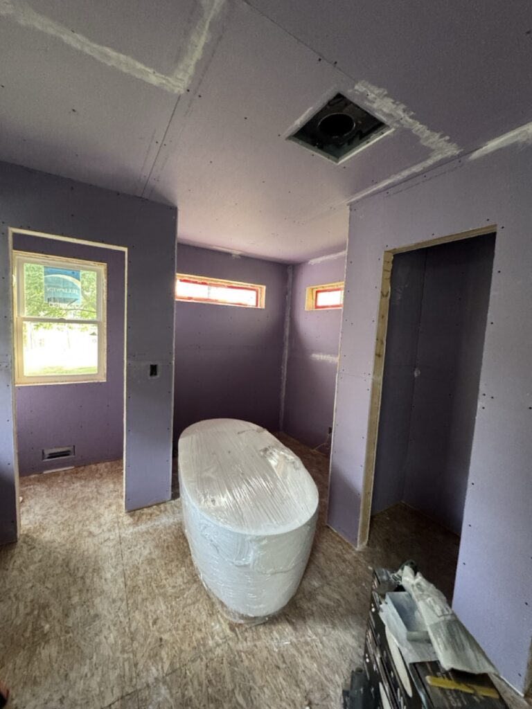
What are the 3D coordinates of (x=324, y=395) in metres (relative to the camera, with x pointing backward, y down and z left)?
(-3.47, 0.50, -0.72)

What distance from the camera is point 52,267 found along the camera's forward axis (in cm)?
270

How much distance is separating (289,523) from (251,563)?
247mm

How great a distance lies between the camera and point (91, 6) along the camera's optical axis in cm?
80

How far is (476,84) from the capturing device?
98 cm

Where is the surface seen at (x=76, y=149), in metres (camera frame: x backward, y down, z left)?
(-1.52, -1.11, 1.03)

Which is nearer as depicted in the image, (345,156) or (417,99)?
(417,99)

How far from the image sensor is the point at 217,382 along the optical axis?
11.8 ft

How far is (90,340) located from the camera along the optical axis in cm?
292

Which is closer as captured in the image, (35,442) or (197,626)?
(197,626)

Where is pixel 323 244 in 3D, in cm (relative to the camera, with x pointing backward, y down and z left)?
(-293, -114, -60)

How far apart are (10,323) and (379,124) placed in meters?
2.31

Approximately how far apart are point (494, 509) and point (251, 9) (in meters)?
2.06

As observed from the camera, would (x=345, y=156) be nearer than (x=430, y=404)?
Yes

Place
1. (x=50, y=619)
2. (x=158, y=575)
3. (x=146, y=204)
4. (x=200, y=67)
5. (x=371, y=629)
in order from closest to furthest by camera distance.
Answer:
1. (x=200, y=67)
2. (x=371, y=629)
3. (x=50, y=619)
4. (x=158, y=575)
5. (x=146, y=204)

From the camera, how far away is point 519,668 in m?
1.23

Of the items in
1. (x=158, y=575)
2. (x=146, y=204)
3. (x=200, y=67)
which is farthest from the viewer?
(x=146, y=204)

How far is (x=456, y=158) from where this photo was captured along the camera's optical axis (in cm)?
141

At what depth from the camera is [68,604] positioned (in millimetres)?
1496

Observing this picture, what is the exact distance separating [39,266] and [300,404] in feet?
10.6

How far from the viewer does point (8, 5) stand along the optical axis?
2.63ft

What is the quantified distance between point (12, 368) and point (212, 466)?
141 centimetres

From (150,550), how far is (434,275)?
2.94 meters
